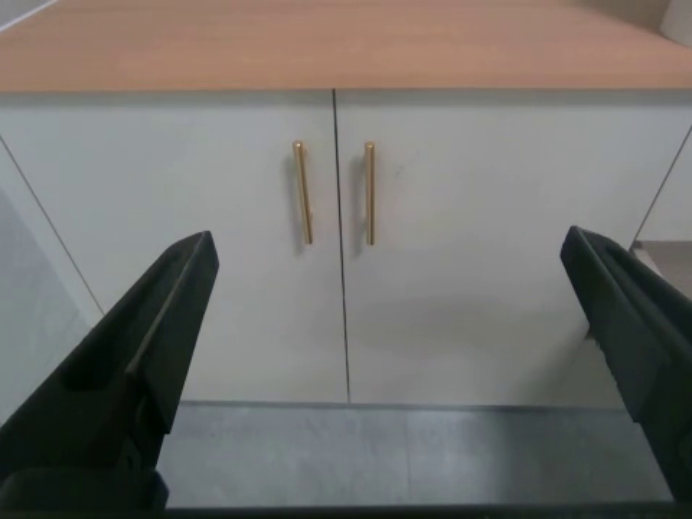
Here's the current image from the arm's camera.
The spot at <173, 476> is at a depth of 0.999 metres.
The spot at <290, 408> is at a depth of 1.099 metres.
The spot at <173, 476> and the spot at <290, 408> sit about 0.287 metres from each other.
